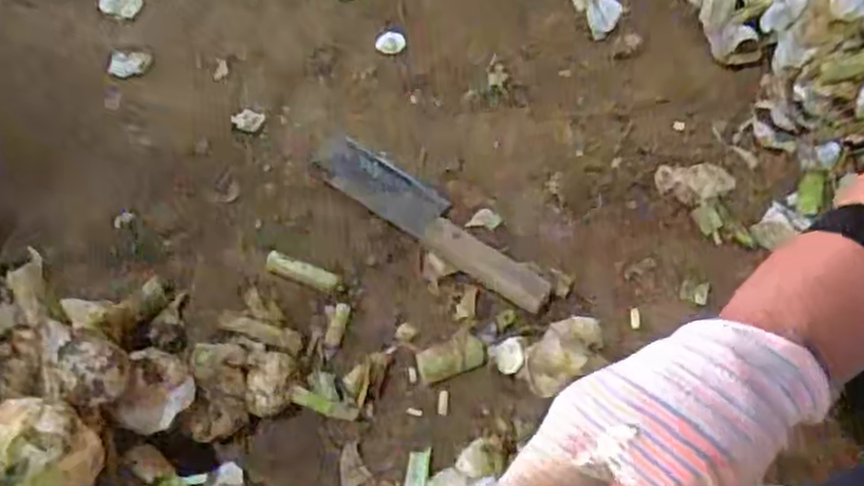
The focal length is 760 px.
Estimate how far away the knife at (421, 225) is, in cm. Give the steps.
Opposite edges: (323, 146), (548, 300)
Physical size across the line of sight ≈ 22.4 cm
Size in pixels = √((548 − 323)² + (300 − 146)²) = 273 px
Depth = focal length × physical size ÷ size in pixels = 760 × 22.4 ÷ 273 = 62.4 cm
